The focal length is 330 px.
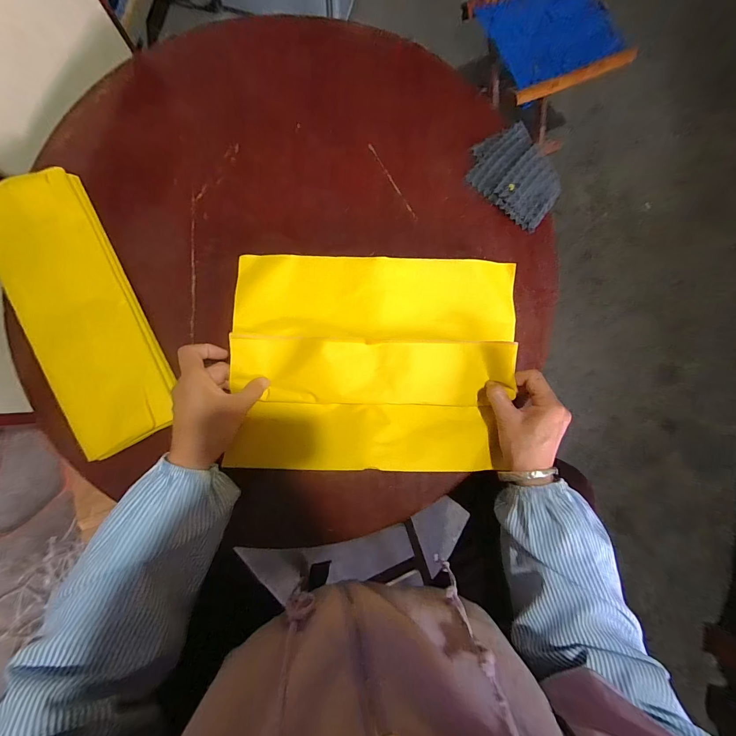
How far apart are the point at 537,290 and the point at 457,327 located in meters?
0.140

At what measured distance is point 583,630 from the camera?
0.308 meters

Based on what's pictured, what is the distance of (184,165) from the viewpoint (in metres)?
0.453

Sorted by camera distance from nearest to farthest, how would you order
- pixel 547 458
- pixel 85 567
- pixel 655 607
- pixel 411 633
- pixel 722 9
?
pixel 411 633 < pixel 85 567 < pixel 547 458 < pixel 655 607 < pixel 722 9

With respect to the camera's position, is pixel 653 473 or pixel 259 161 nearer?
pixel 259 161

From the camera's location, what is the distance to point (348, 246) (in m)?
0.467

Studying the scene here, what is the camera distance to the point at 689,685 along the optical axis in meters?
0.866

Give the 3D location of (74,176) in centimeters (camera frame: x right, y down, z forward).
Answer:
(-39.0, -25.4, 43.4)

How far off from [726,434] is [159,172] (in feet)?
5.202

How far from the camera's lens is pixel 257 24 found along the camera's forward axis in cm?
50.7

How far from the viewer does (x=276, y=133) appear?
0.474 m

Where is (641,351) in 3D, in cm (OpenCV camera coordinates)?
(83.6, -5.2, 99.8)

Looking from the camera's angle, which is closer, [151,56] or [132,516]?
[132,516]

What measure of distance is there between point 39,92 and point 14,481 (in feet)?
3.026

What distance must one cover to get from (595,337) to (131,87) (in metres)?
1.231

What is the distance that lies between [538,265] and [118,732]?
645mm

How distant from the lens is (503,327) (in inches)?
16.64

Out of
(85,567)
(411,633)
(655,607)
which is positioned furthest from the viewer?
(655,607)

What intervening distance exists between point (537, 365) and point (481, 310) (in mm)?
110

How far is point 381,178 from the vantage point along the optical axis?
46.6 centimetres

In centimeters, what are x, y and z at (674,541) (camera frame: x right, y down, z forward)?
(96.6, 54.8, 102.8)

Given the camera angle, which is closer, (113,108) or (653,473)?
(113,108)

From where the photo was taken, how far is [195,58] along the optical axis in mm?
488
